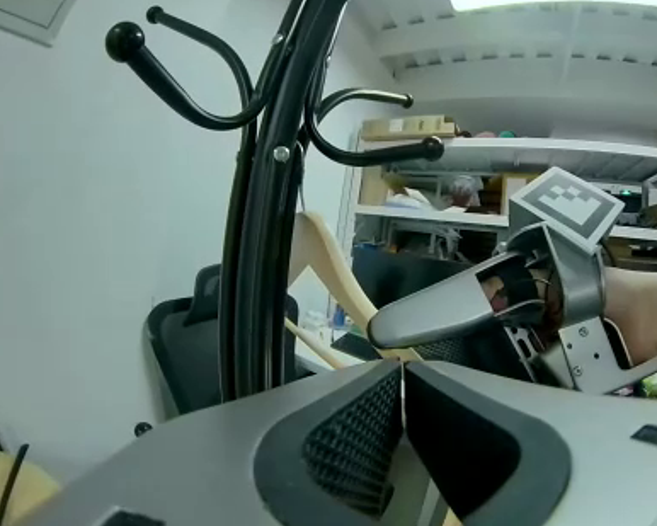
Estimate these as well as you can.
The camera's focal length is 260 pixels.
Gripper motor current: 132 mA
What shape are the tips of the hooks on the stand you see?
Round, like balls
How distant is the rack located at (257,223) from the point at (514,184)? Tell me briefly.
Straight line: 1636 millimetres.
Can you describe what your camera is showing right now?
A coat stand with curved hooks and pale hangers stands in a white room, with a chair behind it, cluttered shelves to the right, and a hand-held gripper device on someone's arm nearby.
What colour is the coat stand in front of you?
Black
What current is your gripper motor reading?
My gripper motor current reads 132 mA.
